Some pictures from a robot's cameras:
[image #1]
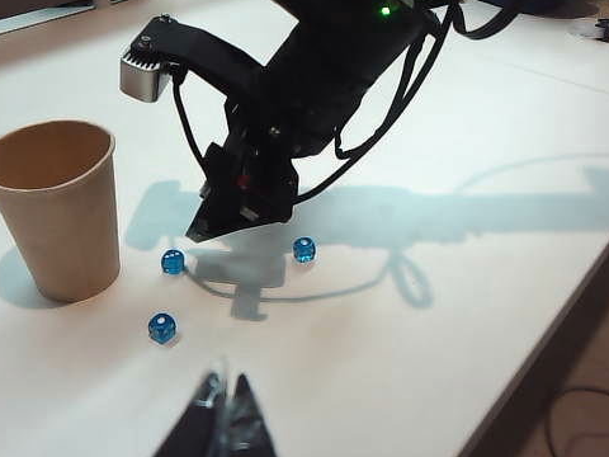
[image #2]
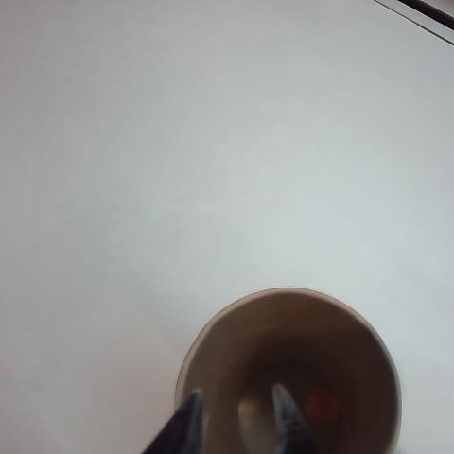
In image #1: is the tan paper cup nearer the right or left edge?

Left.

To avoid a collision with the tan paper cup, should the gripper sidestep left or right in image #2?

Left.

